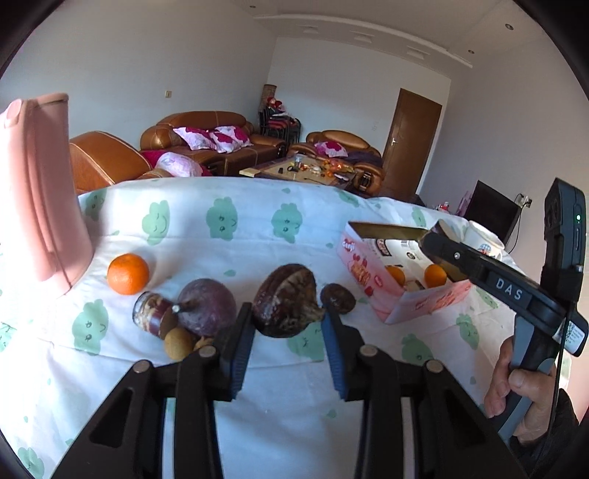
Question: Kindly provide the distance between the round purple fruit seen at (x=207, y=311) and the pink box seen at (x=368, y=276). Roughly is fine. Write numbers in words.
Answer: Nineteen centimetres.

Question: I need to know which is nearer the camera, the pink box seen at (x=368, y=276) or the round purple fruit seen at (x=207, y=311).
Answer: The round purple fruit.

Question: Along the camera's optical axis, how much farther is point (x=386, y=100) than the clouded tablecloth seen at (x=236, y=225)? Roughly is fine. Write numbers in words.
Answer: Two hundred ninety-seven centimetres.

Question: Tell me how far into the scene the tan longan seen at (x=179, y=343) sits, measured from the camera. Roughly is fine. Write numbers in words.
Answer: Fourteen centimetres.

Question: camera to the loose orange seen at (x=128, y=274) distance pls
Roughly is fine. Write numbers in words.
Answer: Eighteen centimetres.

Question: At what distance from the camera does the little jar seen at (x=150, y=315) appear? Roughly is fine. Write numbers in words.
Answer: Fifteen centimetres.

Question: From this vantage point, how far off is point (x=110, y=335)? Roughly is fine. Write numbers in words.
Answer: Fifteen centimetres.

Question: From the camera, how far is point (x=318, y=191)? Roughly is fine. Write numbers in words.
Answer: Thirty-five centimetres.

